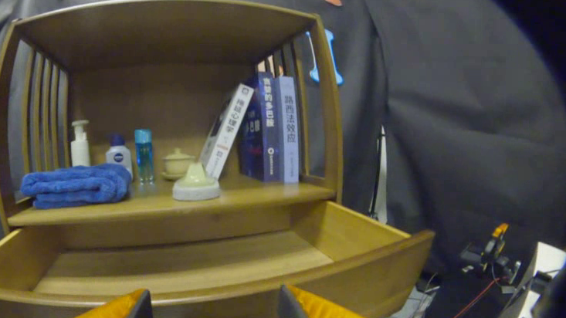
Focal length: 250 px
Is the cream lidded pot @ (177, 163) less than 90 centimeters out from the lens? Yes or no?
yes
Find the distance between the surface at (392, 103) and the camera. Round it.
113 centimeters
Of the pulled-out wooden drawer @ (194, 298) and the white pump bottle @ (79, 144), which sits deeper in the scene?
the white pump bottle
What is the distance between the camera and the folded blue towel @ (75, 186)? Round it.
28 centimeters
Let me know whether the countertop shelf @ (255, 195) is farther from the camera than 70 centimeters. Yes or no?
no
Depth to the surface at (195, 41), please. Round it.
51 centimeters
